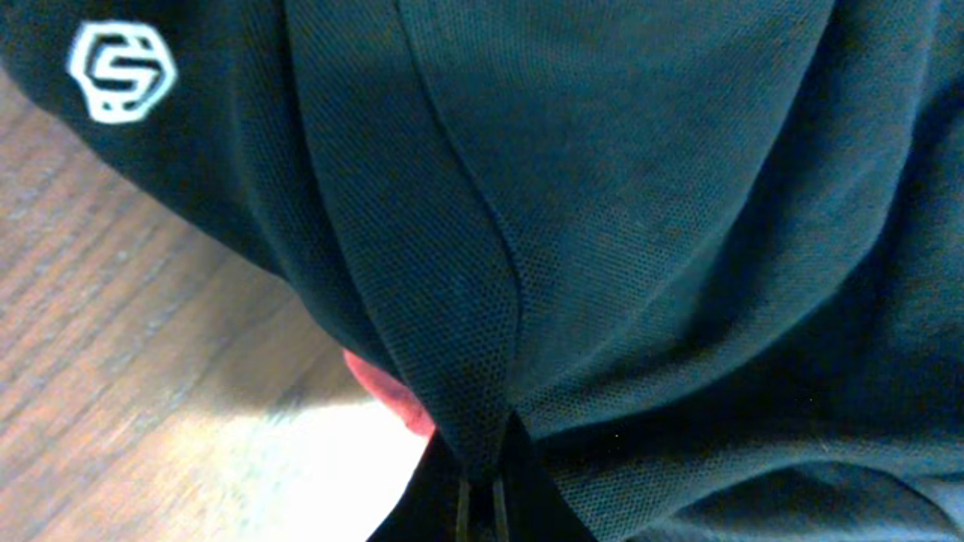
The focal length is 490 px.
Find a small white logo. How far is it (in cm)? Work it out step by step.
Location: (122, 68)
Edges: (70, 72), (175, 72)
Apparent size = 175 − 70 = 105 px
Physical size ≈ 1.8 cm
Depth = focal length × physical size / apparent size = 490 × 1.8 / 105 = 8.4 cm
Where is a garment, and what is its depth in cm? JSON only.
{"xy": [600, 205], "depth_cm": 9.1}
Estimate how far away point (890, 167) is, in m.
0.108
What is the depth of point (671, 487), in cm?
10.7
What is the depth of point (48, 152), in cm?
10.3
